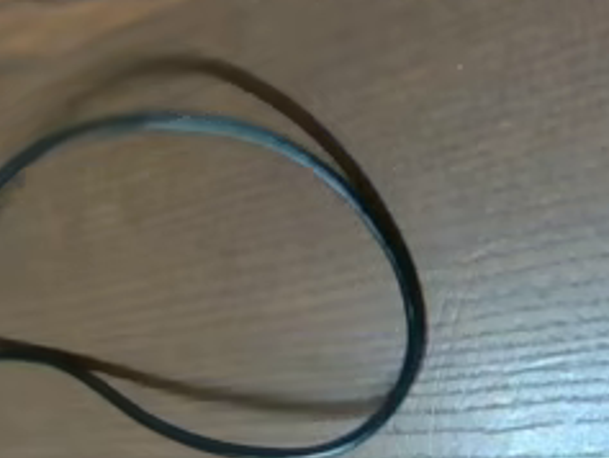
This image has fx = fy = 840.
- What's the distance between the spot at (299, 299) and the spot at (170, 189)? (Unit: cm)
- approximately 5.5 cm
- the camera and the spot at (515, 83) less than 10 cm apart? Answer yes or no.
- no
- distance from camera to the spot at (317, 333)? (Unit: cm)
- approximately 25.0 cm
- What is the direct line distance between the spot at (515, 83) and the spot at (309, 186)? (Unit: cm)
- approximately 6.5 cm
